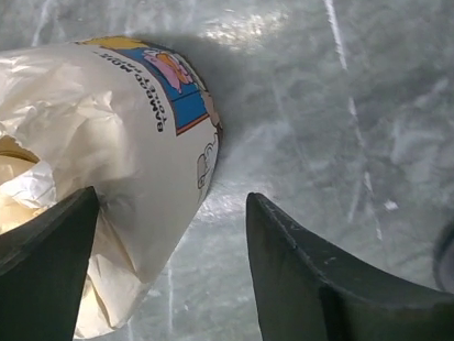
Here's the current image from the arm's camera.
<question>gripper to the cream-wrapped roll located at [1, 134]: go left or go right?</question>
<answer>left</answer>
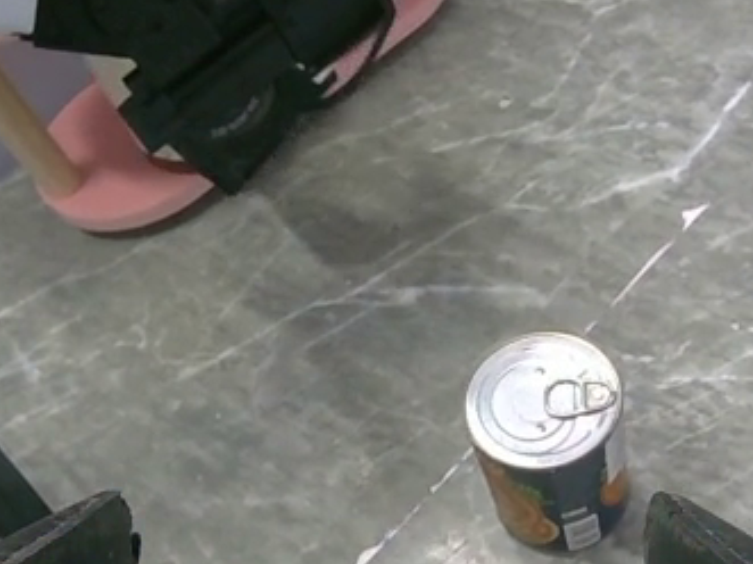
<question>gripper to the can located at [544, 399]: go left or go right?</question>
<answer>right</answer>
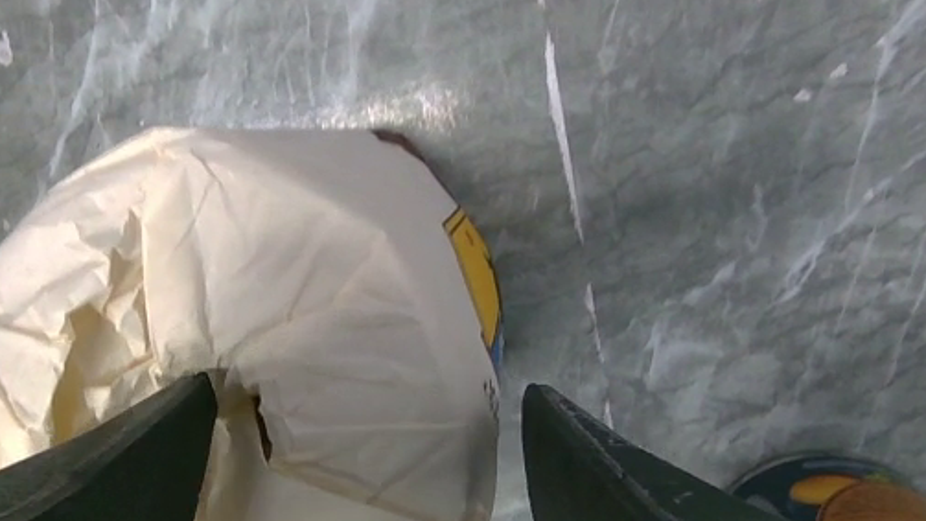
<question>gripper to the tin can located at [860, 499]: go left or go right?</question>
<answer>right</answer>
